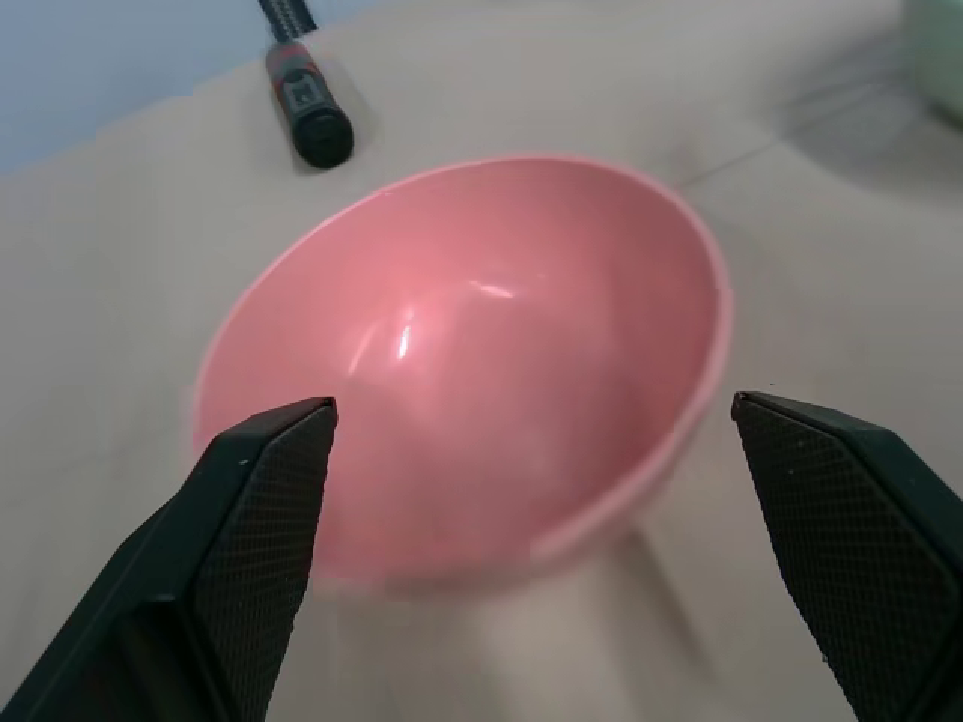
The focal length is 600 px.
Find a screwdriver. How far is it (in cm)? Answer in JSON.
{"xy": [307, 110], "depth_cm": 35.7}
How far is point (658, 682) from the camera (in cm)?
13.3
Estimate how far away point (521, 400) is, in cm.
19.5
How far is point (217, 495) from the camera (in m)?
0.07
